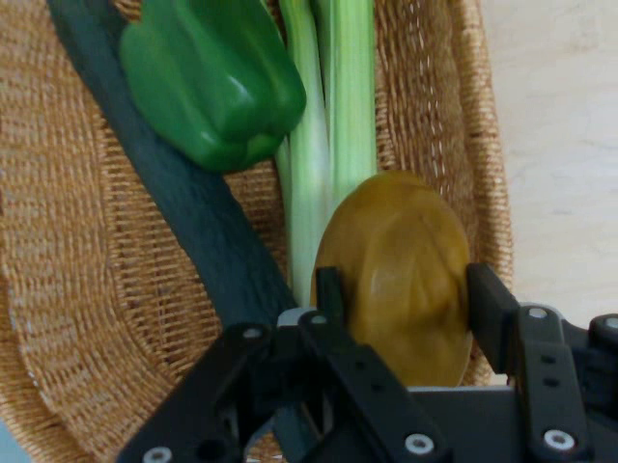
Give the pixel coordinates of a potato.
(x=401, y=275)
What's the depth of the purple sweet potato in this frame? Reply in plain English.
This image doesn't seem to have a purple sweet potato in it.
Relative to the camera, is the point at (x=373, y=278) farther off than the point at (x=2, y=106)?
no
